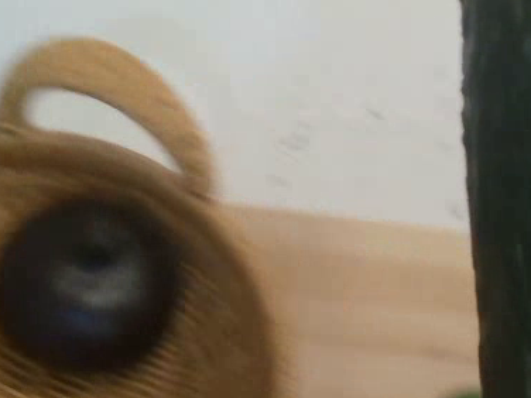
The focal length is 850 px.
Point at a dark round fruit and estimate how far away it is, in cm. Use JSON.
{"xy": [85, 277], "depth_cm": 36.7}
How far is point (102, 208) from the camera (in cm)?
38.0
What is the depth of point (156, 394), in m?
0.394
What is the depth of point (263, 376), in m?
0.373
